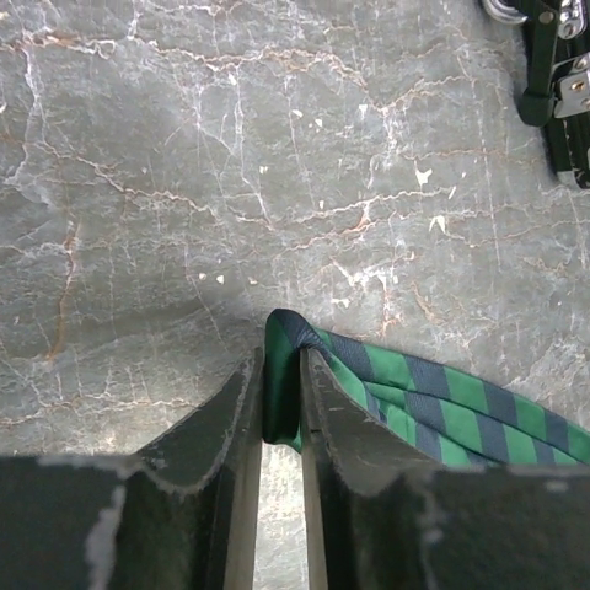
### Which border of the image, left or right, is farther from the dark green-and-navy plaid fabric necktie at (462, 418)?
left

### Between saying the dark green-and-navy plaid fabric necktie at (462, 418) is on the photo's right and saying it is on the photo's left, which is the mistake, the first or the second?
the second

